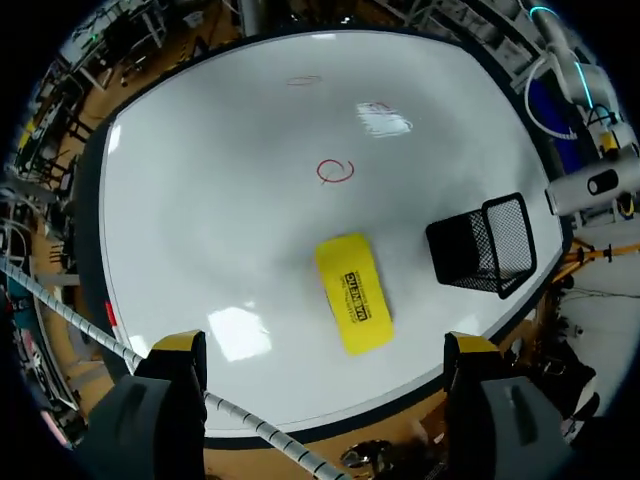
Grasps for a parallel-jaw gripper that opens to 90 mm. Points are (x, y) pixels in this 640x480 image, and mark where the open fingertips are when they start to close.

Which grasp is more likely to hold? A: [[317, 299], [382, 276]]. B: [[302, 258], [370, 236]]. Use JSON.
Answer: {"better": "A", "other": "off_balance"}

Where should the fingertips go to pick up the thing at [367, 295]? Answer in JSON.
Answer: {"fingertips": [[318, 306], [385, 282]]}

